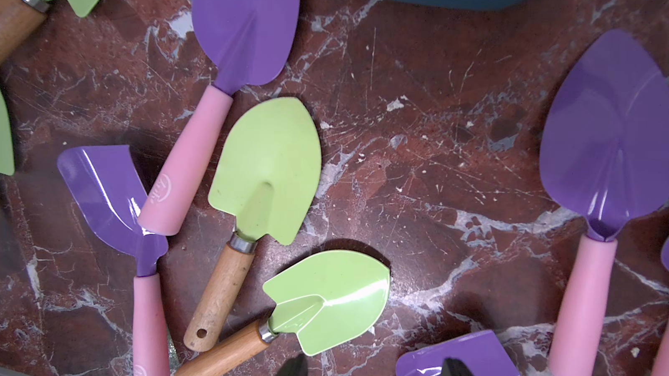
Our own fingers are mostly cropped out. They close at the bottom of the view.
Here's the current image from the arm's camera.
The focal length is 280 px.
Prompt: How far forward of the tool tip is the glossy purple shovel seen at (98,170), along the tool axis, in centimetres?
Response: 13.5 cm in the pointing direction.

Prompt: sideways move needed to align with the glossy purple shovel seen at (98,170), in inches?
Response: 8.1 in left to line up with the glossy purple shovel seen at (98,170).

